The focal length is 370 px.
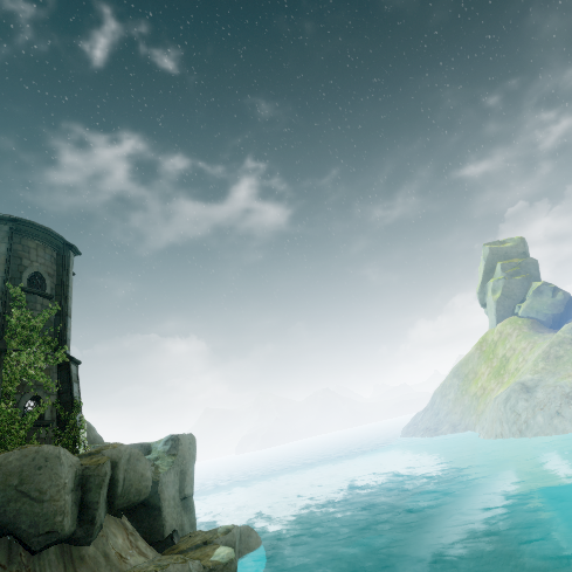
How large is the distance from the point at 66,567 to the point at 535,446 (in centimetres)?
3096

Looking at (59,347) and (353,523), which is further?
(353,523)

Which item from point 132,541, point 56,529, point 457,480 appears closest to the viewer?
point 56,529

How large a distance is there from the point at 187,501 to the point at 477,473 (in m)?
27.6

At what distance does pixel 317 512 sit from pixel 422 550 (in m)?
26.1

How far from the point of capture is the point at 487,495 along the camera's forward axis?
1181 inches

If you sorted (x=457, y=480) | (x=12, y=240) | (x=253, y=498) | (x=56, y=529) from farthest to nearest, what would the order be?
(x=253, y=498)
(x=457, y=480)
(x=12, y=240)
(x=56, y=529)

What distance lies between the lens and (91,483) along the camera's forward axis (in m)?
12.6

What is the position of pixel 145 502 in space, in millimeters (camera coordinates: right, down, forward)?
(-6011, 9154, 16686)

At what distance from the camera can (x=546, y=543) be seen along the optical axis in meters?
20.5

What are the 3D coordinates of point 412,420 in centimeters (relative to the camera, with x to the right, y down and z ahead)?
(2177, 2280, 6671)

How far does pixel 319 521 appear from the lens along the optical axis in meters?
50.0

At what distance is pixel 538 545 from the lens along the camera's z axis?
21.0 metres

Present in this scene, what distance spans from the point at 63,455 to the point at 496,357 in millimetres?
52975

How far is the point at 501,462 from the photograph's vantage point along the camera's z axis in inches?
1246

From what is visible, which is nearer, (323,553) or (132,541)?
(132,541)

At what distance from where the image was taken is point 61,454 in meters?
11.6

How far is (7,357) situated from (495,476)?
3437cm

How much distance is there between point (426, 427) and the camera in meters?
56.4

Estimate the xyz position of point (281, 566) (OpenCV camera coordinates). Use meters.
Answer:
(-0.49, 27.92, 39.80)

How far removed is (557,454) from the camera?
27153mm

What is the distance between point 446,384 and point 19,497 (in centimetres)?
5879

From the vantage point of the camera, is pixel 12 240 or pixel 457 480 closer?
pixel 12 240
